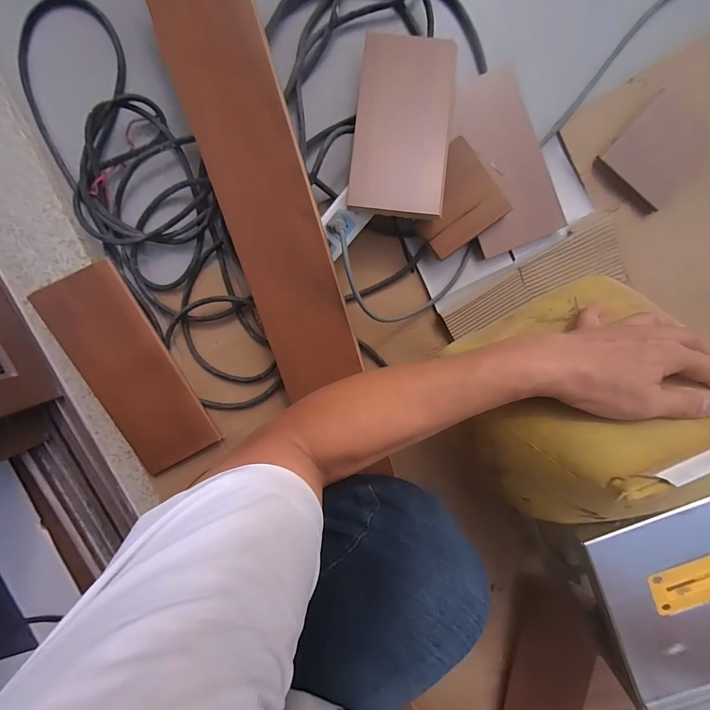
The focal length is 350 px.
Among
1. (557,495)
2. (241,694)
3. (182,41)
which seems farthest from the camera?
(182,41)

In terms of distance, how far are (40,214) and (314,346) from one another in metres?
0.488

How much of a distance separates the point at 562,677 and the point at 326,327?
74.1 cm

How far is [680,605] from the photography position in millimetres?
338

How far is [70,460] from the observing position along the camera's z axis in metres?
0.610

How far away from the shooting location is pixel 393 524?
276 mm

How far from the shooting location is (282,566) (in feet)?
0.633

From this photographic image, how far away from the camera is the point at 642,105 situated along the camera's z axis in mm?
501

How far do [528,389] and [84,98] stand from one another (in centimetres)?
73.8

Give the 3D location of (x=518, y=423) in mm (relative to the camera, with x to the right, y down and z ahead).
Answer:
(149, 63, 320)

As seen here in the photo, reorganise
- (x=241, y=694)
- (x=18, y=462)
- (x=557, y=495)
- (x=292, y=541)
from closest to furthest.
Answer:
(x=241, y=694), (x=292, y=541), (x=557, y=495), (x=18, y=462)

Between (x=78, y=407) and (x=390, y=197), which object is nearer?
(x=390, y=197)

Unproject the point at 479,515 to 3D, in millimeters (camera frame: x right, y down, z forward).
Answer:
(237, 304, 667)

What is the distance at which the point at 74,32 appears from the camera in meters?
0.505

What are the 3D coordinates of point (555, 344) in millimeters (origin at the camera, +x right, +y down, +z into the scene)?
(159, -8, 279)

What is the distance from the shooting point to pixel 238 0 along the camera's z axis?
1.369ft

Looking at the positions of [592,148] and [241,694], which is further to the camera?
[592,148]

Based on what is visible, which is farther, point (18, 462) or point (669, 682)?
point (18, 462)

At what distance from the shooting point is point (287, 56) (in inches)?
20.63

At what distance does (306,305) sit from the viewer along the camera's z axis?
1.653ft

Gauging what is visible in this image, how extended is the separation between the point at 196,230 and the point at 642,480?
608mm

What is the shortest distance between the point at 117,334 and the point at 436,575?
55.2 centimetres

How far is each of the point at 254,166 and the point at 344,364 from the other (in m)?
0.297
